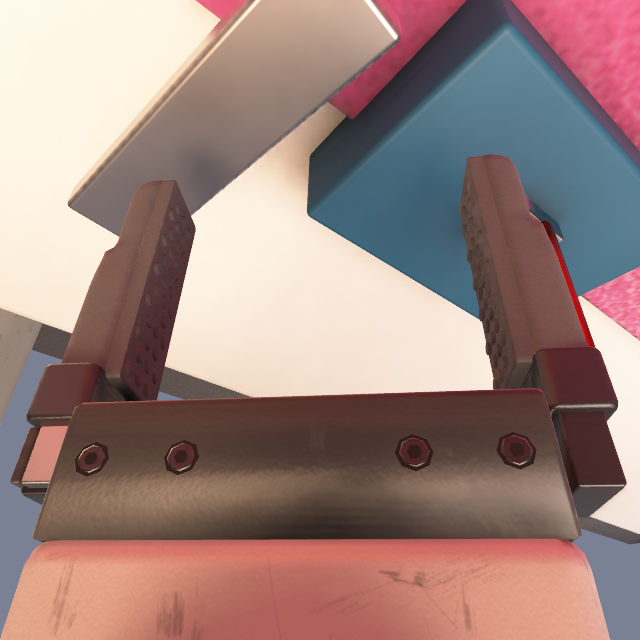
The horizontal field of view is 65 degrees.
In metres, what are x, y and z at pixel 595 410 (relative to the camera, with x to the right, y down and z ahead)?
(0.042, 0.014, 0.077)

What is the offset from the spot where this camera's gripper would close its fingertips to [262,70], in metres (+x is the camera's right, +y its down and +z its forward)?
(-0.014, -0.029, -0.003)

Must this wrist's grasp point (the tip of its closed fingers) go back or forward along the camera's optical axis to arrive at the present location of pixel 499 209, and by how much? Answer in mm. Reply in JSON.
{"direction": "back", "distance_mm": 22}

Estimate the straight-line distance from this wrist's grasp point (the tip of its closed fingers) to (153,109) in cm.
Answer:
5.1

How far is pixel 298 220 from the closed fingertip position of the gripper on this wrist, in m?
0.14

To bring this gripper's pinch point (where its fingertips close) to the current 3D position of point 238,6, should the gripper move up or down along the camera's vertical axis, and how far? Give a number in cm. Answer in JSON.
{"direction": "up", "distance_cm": 4.0}

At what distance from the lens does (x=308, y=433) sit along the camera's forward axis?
69 millimetres

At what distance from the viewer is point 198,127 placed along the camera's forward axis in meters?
0.14

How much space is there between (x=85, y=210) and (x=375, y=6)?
106 mm

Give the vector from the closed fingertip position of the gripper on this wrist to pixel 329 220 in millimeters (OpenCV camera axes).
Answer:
(4, -11, 87)

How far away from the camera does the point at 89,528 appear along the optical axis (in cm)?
6.5

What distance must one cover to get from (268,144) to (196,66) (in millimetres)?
27

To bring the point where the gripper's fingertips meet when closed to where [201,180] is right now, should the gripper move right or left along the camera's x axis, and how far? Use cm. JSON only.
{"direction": "left", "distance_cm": 3.6}

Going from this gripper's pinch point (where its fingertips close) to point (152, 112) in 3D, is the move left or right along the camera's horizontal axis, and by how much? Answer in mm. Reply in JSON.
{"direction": "left", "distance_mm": 44}

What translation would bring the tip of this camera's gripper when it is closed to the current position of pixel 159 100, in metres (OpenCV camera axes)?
(-0.042, -0.026, 0.005)

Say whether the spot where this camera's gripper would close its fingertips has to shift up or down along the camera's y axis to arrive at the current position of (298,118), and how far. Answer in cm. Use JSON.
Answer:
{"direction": "up", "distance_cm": 2.2}

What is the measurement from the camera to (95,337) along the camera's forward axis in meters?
0.10

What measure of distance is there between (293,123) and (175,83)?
31 millimetres

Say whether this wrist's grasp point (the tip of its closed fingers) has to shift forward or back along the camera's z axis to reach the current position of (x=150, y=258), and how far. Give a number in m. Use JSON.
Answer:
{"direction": "back", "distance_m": 0.019}

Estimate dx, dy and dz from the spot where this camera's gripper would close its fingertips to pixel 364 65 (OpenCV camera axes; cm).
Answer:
(1.0, -3.0, -0.5)
